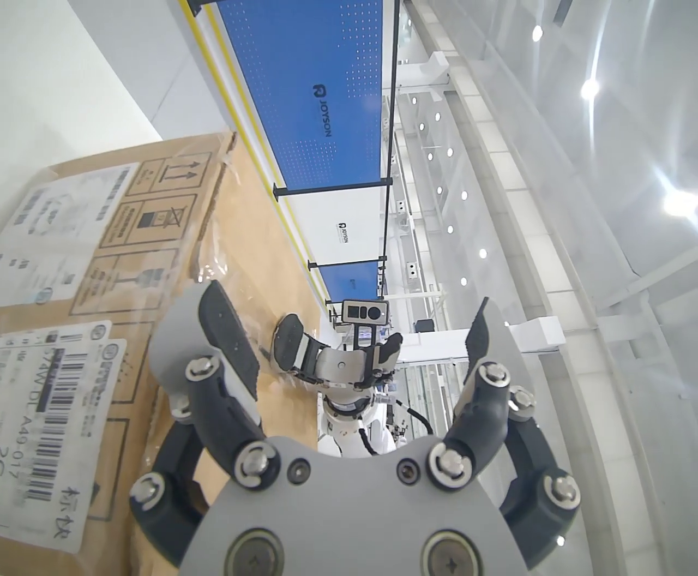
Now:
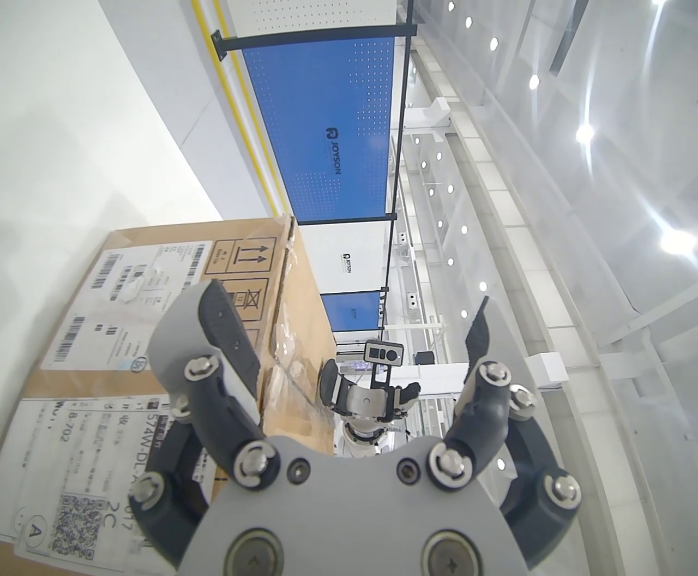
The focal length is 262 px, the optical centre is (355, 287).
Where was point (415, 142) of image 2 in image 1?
[412, 102]
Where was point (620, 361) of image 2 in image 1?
[618, 324]
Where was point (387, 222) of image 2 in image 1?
[383, 188]
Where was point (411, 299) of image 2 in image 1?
[411, 268]
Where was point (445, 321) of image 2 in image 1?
[445, 289]
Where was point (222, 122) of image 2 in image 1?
[200, 82]
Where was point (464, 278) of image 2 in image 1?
[464, 246]
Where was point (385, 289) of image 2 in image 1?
[383, 258]
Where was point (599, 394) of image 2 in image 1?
[595, 356]
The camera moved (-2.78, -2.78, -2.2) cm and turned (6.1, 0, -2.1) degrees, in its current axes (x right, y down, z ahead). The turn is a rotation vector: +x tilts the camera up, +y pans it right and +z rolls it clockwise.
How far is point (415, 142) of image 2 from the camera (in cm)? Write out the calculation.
Same point in image 1: (412, 102)
Lens distortion: small
Without the rotation = (412, 102) rotated by (-6.1, 0, 2.1) degrees = (414, 143)
Parallax in x = 414 - 415 = -1 px, too small to triangulate
Depth by eye ≈ 1047.0 cm
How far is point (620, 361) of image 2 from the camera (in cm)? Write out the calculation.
Same point in image 1: (618, 324)
Lens distortion: too large to triangulate
Depth by eye ≈ 596.0 cm
